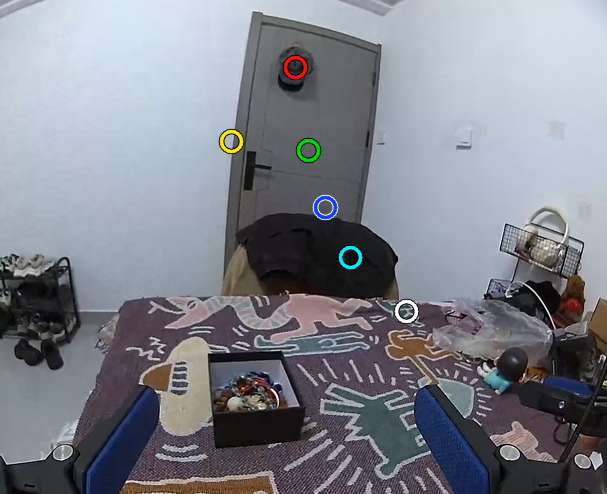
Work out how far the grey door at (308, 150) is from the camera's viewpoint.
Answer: 1.86 m.
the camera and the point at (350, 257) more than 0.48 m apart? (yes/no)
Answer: Yes.
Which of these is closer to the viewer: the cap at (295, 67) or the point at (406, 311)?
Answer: The point at (406, 311).
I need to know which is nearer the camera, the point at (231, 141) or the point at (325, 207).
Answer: The point at (231, 141).
